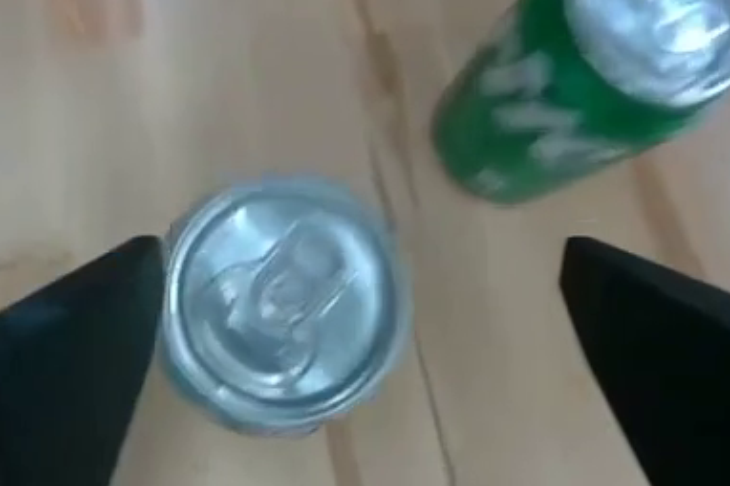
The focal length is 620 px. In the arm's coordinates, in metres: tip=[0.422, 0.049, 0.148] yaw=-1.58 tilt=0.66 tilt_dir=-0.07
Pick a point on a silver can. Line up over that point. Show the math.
Silver can: pixel (287, 312)
Spot straight below the gripper: (357, 289)
Error right in the image: about -0.017 m
Error up in the image: about -0.006 m
Image right, in the arm's axes = (cos(yaw), sin(yaw)) = (cos(-1.58), sin(-1.58)) = (-0.009, -1.000)
Image up, in the arm's axes = (-sin(yaw), cos(yaw)) = (1.000, -0.009)
Move = error right * image right + error up * image up = -0.017 * (-0.009, -1.000) + (-0.006) * (1.000, -0.009) = (-0.006, 0.017) m
New position = tip + move = (0.422, 0.049) + (-0.006, 0.017) = (0.416, 0.066) m
Length of the move = sqrt((-0.006)^2 + 0.017^2) = 0.018 m
Already lined up (within 0.02 m)? 0.018 < 0.02, so yes
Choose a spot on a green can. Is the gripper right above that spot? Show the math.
Green can: pixel (604, 64)
Spot straight below the gripper: (357, 289)
Error right in the image: about 0.066 m
Error up in the image: about 0.059 m
Image right, in the arm's axes = (cos(yaw), sin(yaw)) = (cos(-1.58), sin(-1.58)) = (-0.009, -1.000)
Image up, in the arm's axes = (-sin(yaw), cos(yaw)) = (1.000, -0.009)
Move = error right * image right + error up * image up = 0.066 * (-0.009, -1.000) + 0.059 * (1.000, -0.009) = (0.058, -0.067) m
New position = tip + move = (0.422, 0.049) + (0.058, -0.067) = (0.480, -0.018) m
Length of the move = sqrt(0.058^2 + (-0.067)^2) = 0.089 m
Lined up (within 0.02 m)? 0.089 >= 0.02, so no
